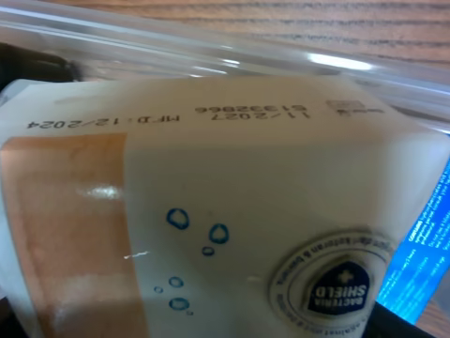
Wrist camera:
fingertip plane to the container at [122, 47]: 15 centimetres
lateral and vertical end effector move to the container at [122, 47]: 4 centimetres left, 6 centimetres up
